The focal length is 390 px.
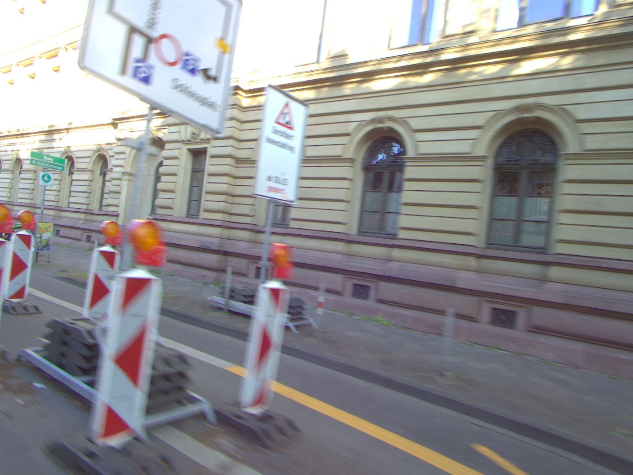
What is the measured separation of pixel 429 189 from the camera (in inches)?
340

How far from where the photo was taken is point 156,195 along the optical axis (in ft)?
53.5

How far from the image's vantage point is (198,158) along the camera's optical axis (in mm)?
13349

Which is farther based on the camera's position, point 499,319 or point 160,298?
point 160,298

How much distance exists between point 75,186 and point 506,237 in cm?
1928

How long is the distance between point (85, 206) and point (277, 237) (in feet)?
40.1

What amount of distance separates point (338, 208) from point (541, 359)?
530cm

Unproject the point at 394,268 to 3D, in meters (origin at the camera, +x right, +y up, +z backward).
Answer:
(1.74, -0.68, -8.71)

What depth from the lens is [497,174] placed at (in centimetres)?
841

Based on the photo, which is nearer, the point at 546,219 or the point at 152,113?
the point at 152,113

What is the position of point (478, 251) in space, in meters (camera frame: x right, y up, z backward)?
(3.26, -0.28, -7.85)

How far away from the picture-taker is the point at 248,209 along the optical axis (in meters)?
11.4

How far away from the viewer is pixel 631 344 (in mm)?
6373

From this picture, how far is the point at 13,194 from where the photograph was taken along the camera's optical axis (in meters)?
23.4

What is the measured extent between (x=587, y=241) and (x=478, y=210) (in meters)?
1.94

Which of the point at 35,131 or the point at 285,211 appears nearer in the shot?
the point at 285,211

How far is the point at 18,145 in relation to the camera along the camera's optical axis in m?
22.9

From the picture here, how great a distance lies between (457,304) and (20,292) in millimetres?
7780

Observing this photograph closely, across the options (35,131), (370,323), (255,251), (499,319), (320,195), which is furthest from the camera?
(35,131)

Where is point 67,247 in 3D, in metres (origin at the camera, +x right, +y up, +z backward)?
(-11.70, -0.44, -18.36)

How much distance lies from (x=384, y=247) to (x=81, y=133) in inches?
671

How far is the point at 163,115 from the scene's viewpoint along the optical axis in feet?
12.6

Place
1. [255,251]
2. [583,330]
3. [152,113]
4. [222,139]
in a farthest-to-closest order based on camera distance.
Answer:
[255,251]
[583,330]
[222,139]
[152,113]
